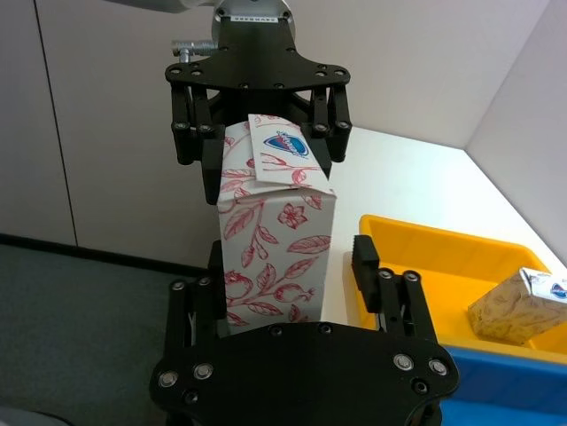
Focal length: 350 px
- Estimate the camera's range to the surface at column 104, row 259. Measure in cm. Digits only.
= 113.4
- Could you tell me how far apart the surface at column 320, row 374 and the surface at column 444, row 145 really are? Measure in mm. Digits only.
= 931
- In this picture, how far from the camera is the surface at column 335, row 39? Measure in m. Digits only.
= 0.781
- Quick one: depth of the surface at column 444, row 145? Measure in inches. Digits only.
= 35.8
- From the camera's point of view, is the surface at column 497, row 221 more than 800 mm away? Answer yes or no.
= no
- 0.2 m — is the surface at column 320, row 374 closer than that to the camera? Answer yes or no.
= yes
